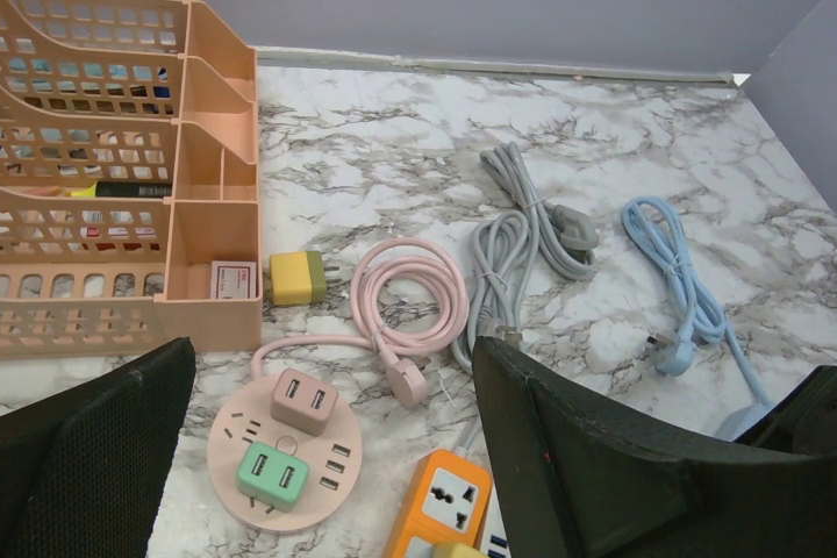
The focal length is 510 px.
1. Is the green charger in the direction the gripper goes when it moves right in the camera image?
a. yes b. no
b. no
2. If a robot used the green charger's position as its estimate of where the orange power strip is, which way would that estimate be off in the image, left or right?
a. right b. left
b. left
